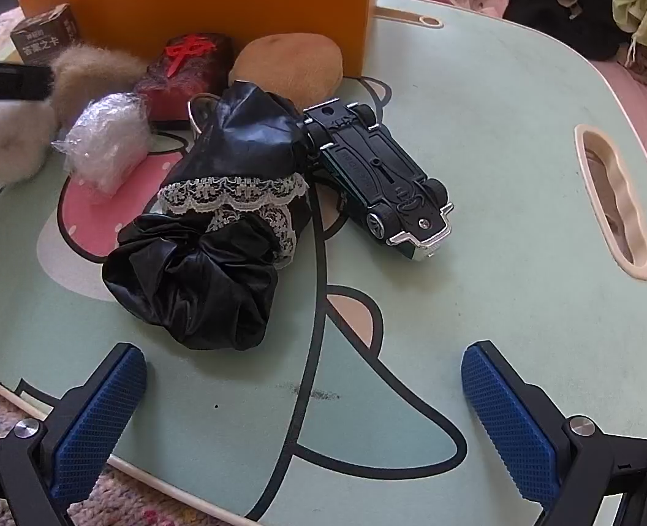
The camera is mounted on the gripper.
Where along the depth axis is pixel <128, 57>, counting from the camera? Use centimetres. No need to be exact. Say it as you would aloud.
fifteen centimetres
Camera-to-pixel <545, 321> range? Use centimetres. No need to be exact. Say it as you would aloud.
twelve centimetres
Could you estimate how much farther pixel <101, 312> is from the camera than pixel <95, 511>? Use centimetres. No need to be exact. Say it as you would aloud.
three centimetres
